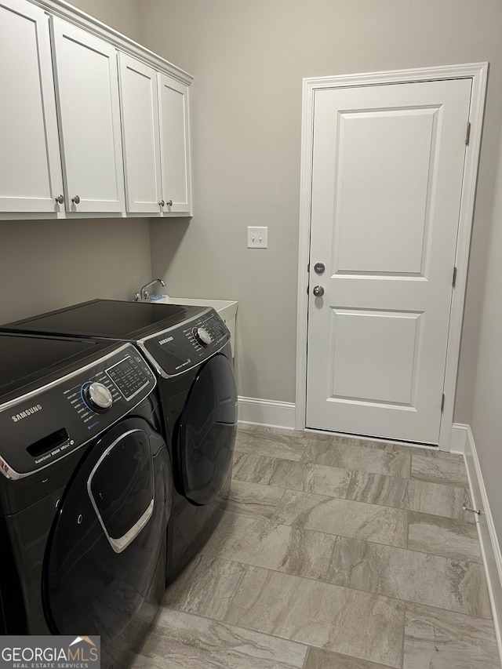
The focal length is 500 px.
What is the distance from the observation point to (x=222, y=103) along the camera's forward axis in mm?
2879

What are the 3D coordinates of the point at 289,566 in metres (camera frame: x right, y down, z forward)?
(0.15, 0.91, 1.97)

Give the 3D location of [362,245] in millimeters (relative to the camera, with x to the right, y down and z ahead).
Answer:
(625, -496, 2795)

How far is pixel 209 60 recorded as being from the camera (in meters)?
2.85

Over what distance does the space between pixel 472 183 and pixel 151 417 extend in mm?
2040

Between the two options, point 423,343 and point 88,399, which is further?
point 423,343

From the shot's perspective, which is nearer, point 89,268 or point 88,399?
point 88,399

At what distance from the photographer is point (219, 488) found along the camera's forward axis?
6.95 ft

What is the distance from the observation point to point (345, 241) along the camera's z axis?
2.82 m

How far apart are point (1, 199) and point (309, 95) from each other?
5.82 ft

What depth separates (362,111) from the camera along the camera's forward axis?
2656 millimetres

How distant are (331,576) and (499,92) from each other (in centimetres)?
235

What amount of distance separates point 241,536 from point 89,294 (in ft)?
4.63

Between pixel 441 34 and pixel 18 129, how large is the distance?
2038mm

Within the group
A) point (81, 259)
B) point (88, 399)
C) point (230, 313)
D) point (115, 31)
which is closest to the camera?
point (88, 399)

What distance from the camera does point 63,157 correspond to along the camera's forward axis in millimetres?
1912

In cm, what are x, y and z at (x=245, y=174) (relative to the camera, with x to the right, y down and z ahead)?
(-3, -94, 293)

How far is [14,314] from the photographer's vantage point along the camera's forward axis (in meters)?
2.10

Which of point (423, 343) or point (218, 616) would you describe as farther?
point (423, 343)

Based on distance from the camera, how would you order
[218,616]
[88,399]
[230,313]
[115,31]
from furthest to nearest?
[230,313] → [115,31] → [218,616] → [88,399]

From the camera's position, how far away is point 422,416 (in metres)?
2.91

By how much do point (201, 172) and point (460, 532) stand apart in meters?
2.35

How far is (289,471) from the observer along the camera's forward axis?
2668mm
